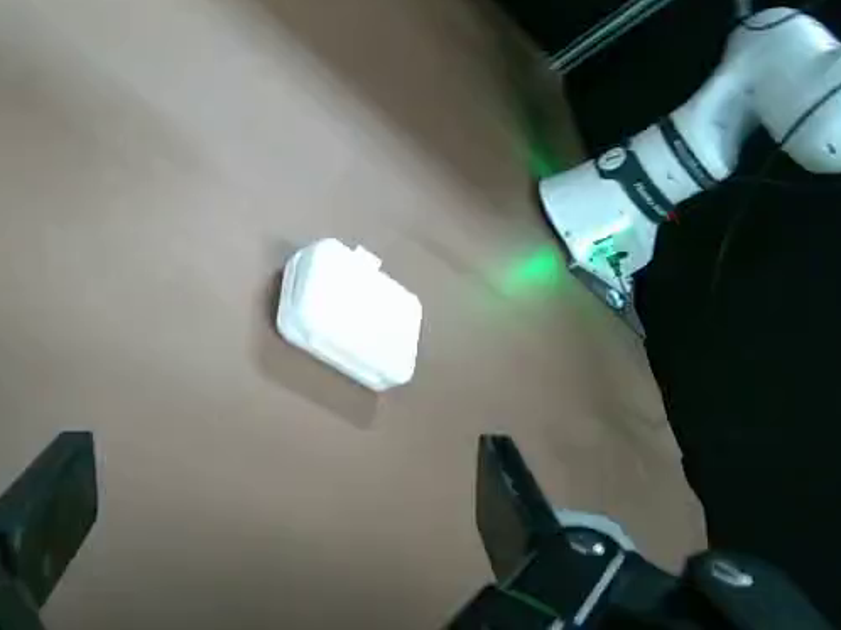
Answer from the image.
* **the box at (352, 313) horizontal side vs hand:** right
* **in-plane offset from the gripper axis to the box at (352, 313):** 2.2 cm right and 4.1 cm down
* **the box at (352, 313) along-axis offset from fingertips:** 29.4 cm
